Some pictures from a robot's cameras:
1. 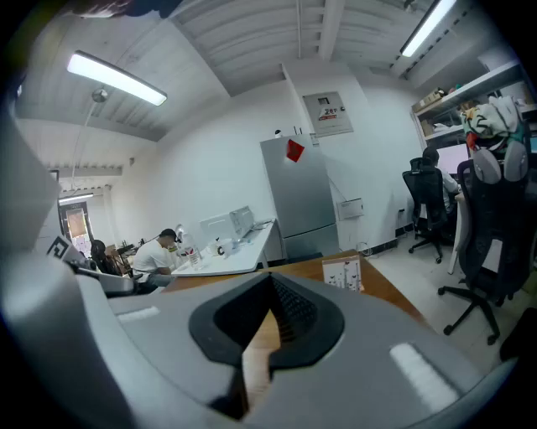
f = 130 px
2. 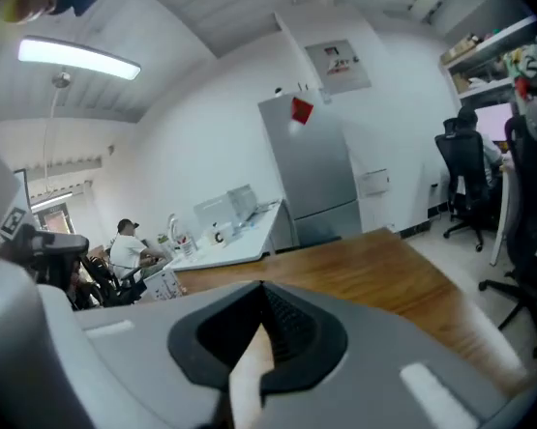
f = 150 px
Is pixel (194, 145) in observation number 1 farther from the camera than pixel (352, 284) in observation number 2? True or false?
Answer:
True
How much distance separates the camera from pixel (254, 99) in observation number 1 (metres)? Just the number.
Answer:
1.30
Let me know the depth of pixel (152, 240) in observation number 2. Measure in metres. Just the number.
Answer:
1.88
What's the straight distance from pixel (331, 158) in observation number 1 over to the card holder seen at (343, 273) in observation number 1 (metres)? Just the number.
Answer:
1.37
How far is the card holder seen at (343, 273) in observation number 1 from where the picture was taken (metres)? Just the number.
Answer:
0.27
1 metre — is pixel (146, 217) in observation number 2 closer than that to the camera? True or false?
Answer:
False
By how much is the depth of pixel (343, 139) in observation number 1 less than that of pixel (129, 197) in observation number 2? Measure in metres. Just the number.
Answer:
0.51
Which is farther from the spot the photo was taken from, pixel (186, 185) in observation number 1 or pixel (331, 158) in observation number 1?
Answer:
pixel (186, 185) in observation number 1
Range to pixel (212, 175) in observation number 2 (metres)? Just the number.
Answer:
1.45
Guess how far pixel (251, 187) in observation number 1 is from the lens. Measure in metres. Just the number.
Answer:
1.47
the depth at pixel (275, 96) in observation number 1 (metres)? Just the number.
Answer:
1.27
